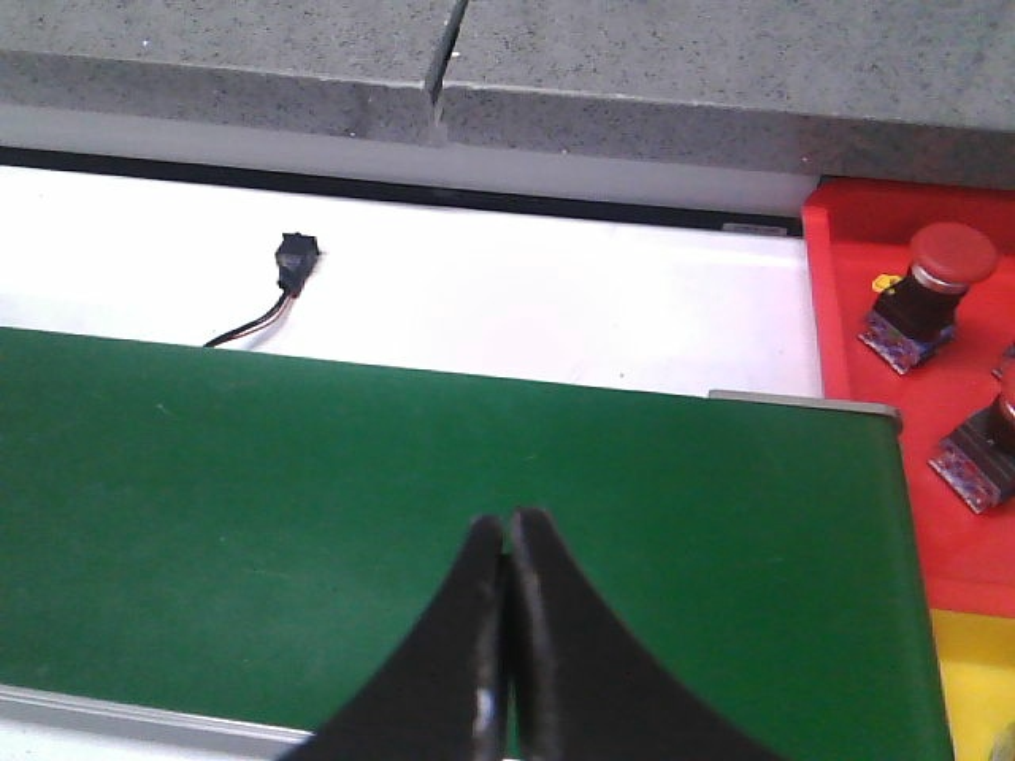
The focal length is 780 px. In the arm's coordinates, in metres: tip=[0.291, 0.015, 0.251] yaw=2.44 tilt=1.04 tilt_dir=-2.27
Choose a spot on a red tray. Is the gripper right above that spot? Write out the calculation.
Red tray: pixel (861, 222)
Spot straight below the gripper: below the image
Error right in the image ≈ 0.201 m
Error up in the image ≈ 0.300 m
Image right, in the arm's axes = (cos(yaw), sin(yaw)) = (cos(2.44), sin(2.44)) = (-0.764, 0.645)
Image up, in the arm's axes = (-sin(yaw), cos(yaw)) = (-0.645, -0.764)
Move = error right × image right + error up × image up = 0.201 × (-0.764, 0.645) + 0.300 × (-0.645, -0.764) = (-0.347, -0.100) m
Target = tip + move = (0.291, 0.015) + (-0.347, -0.100) = (-0.056, -0.085) m
Distance to move = √((-0.347)² + (-0.100)²) = 0.361 m
Lined up (within 0.02 m)? 0.361 ≥ 0.02, so no
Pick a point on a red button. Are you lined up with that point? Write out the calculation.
Red button: pixel (953, 252)
Spot straight below the gripper: below the image
Error right in the image ≈ 0.202 m
Error up in the image ≈ 0.216 m
Image right, in the arm's axes = (cos(yaw), sin(yaw)) = (cos(2.44), sin(2.44)) = (-0.764, 0.645)
Image up, in the arm's axes = (-sin(yaw), cos(yaw)) = (-0.645, -0.764)
Move = error right × image right + error up × image up = 0.202 × (-0.764, 0.645) + 0.216 × (-0.645, -0.764) = (-0.294, -0.035) m
Target = tip + move = (0.291, 0.015) + (-0.294, -0.035) = (-0.003, -0.020) m
Distance to move = √((-0.294)² + (-0.035)²) = 0.296 m
Lined up (within 0.02 m)? 0.296 ≥ 0.02, so no
